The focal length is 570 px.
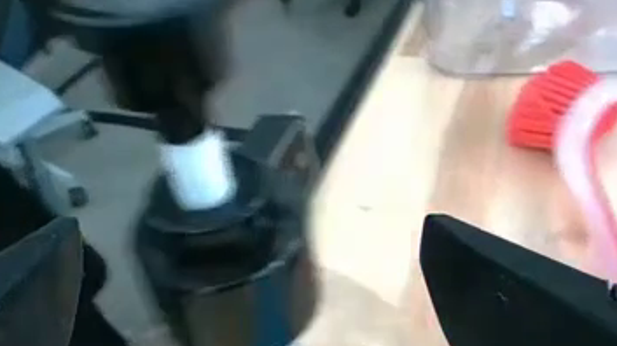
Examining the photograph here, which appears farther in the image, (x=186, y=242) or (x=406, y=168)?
(x=406, y=168)

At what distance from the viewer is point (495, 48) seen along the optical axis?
1.315 feet

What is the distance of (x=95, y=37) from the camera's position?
2.63 inches

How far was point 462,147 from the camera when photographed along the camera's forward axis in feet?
1.188

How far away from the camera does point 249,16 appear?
2.539 meters

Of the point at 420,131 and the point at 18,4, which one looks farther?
the point at 18,4

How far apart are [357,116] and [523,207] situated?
127 mm

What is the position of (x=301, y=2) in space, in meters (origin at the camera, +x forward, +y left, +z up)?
(2.567, 0.039, 0.771)

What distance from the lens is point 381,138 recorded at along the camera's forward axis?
0.378m

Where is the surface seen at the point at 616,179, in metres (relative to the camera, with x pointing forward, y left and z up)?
(0.328, -0.159, -0.003)

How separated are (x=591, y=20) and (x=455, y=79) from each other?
0.087 meters

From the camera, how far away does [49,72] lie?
2.410 metres

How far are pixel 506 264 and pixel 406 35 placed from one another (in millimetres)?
413

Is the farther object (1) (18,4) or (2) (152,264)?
(1) (18,4)

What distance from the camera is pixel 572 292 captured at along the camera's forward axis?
0.264ft

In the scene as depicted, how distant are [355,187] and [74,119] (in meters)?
1.826

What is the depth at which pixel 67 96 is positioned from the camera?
2213 mm

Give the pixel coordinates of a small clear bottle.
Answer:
(228,256)
